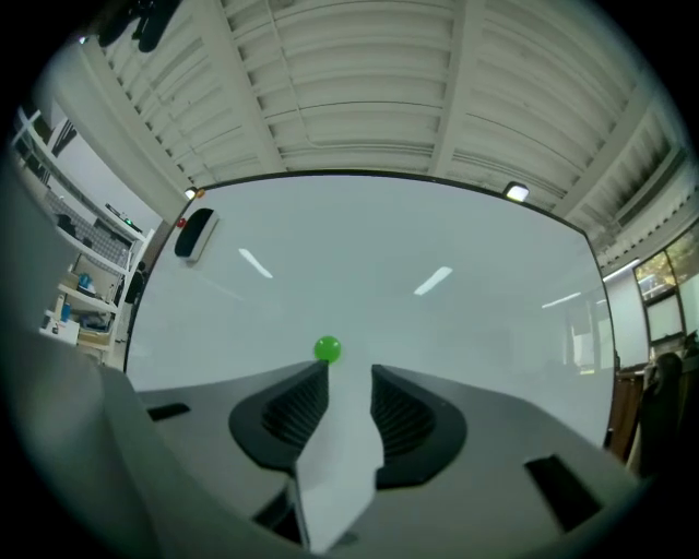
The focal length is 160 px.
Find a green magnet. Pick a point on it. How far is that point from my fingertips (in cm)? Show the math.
Where the fingertips would meet: pixel (338, 353), depth ~ 10.7 cm
Green magnet: pixel (326, 351), depth ~ 18.8 cm
Forward = object depth - fingertip depth = 18.8 - 10.7 = 8.1 cm
Right of the fingertips ~ -2.0 cm
Down from the fingertips ~ 3.7 cm
Total distance = sqrt(forward**2 + right**2 + down**2) = sqrt(8.1**2 + (-2.0)**2 + 3.7**2) = 9.1 cm
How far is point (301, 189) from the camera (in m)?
0.309
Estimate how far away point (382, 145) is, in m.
1.228
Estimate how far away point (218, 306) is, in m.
0.222
